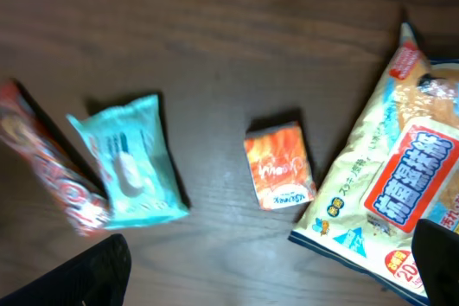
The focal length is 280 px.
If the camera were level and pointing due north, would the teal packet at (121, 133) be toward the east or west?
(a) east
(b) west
(b) west
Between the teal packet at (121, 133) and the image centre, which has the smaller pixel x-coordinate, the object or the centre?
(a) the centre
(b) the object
(b) the object
